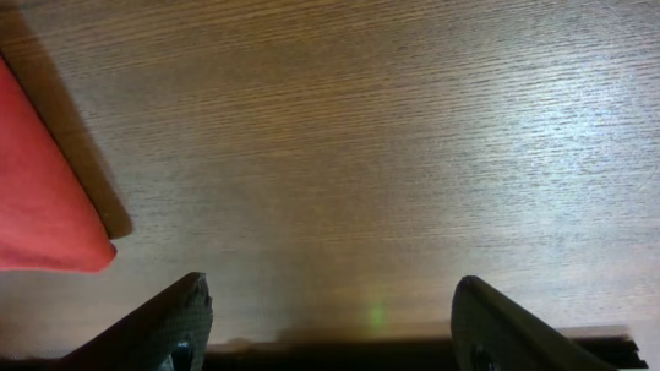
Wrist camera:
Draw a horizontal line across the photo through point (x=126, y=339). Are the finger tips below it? no
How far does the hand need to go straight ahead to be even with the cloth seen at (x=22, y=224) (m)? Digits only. 0.127
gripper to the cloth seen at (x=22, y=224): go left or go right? left
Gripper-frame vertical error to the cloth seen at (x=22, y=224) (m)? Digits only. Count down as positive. 0.071
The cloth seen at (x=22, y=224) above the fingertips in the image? yes
